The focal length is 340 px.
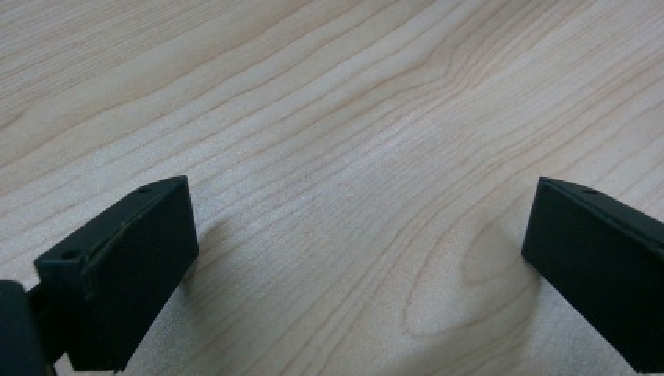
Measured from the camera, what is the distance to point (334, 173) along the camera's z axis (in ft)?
0.26

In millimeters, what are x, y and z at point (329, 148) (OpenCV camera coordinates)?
(0, -9, 81)

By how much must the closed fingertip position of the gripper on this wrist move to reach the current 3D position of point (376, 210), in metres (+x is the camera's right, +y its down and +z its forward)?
(-0.001, -0.002, -0.038)

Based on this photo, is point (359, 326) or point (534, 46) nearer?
point (359, 326)

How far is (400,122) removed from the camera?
0.08m

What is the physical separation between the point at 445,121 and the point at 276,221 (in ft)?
0.16

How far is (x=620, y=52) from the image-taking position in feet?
0.31

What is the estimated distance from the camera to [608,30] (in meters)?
0.10

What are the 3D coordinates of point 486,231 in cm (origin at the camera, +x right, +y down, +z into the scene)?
(3.4, 0.9, 7.3)

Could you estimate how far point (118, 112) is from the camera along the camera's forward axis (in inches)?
3.36

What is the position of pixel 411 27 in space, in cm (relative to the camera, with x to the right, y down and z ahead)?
(2.3, -4.6, 9.7)

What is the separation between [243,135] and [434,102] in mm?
49

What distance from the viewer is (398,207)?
0.246 ft

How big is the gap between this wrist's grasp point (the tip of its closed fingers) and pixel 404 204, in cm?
3.8

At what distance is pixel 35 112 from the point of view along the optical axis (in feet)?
0.28

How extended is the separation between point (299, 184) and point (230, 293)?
1.07 inches

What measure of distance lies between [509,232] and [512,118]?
3.0 centimetres

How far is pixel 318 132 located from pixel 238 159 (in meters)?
0.02

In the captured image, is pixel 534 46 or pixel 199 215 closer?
pixel 199 215

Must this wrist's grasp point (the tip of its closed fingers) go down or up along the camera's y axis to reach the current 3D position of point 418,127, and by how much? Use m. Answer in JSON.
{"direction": "up", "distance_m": 0.021}

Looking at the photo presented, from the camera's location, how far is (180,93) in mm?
88

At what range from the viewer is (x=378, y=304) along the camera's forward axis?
6.7 cm

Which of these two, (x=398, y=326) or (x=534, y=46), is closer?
(x=398, y=326)

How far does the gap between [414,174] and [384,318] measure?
32 mm

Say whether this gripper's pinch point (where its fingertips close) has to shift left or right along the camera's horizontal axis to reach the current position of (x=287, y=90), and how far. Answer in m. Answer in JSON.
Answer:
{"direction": "left", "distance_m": 0.022}
